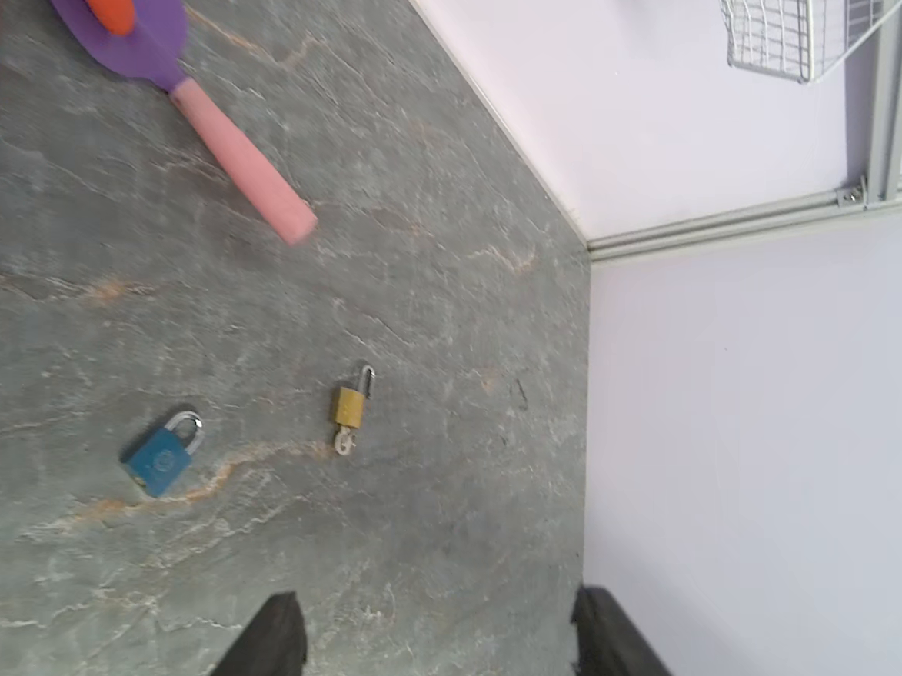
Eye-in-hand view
**An arm moving in from the image's left side grabs the first object it reaches horizontally. Which is it, the blue padlock at pixel column 155, row 464 or the small brass padlock at pixel column 351, row 397?**
The blue padlock

**Scanning this photo from bottom to top, which do you reach first, the small brass padlock at pixel column 351, row 397 or the purple trowel?**
The small brass padlock

**Would 'it's to the right of the small brass padlock at pixel column 351, row 397' be a correct hint for locating the purple trowel in this photo?**
No

**Would the blue padlock at pixel column 155, row 464 be on the left or right hand side of a person looking over the camera's shoulder?**
Left

**To drag the purple trowel away from the centre of the photo, which way should it be pulled, left or right?**
Left

